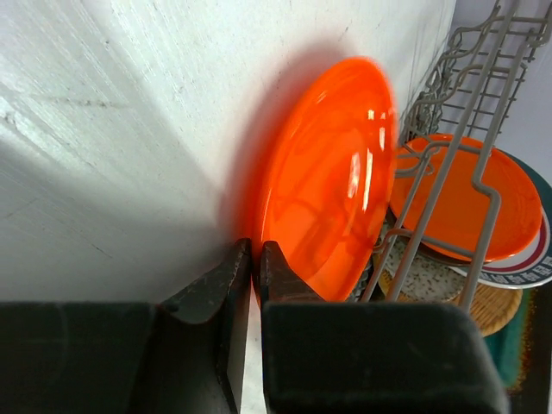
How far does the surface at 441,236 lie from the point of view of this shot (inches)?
12.4
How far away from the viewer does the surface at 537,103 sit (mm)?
453
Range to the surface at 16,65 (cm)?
6.1
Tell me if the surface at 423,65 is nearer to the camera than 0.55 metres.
yes
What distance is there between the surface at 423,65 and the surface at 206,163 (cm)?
33.4
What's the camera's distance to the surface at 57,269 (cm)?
8.1
